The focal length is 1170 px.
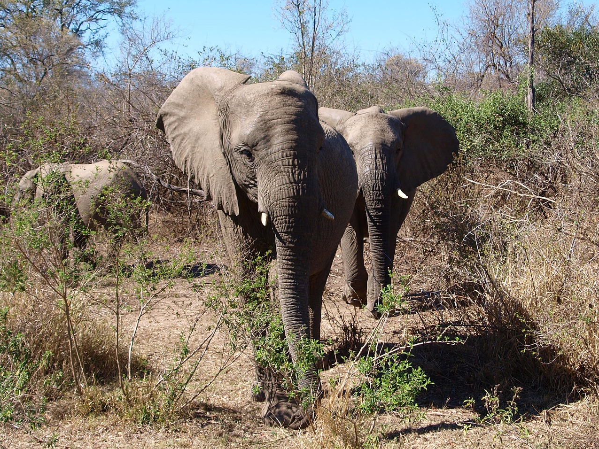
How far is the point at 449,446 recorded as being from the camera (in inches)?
293

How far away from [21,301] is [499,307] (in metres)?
3.79

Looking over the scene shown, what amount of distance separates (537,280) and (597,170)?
1257 millimetres

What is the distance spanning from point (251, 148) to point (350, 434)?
2113mm

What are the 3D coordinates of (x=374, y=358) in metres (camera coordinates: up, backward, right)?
(-0.78, -6.84, 0.44)

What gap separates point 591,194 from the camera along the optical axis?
994 centimetres

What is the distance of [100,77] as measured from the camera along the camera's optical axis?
20.3 m

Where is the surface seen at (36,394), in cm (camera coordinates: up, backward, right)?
(-119, -818, -183)

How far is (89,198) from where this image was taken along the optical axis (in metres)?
16.3

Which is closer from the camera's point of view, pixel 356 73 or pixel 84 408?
pixel 84 408

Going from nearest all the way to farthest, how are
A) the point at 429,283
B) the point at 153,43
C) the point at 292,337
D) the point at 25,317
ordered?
the point at 292,337, the point at 25,317, the point at 429,283, the point at 153,43

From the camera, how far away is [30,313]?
29.6ft

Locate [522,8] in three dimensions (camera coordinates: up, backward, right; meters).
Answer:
(6.24, -33.81, 6.44)

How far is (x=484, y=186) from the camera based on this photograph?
14906mm

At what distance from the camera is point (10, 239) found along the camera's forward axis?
26.6 ft

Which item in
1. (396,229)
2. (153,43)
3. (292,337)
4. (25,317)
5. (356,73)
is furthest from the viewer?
(356,73)

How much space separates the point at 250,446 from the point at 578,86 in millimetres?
21065

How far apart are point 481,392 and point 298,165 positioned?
271 cm

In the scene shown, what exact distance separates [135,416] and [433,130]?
918cm

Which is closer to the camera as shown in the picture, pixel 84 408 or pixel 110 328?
pixel 84 408

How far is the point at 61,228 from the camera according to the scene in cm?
852

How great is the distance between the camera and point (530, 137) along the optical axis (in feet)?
53.1

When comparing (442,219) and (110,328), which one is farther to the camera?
(442,219)
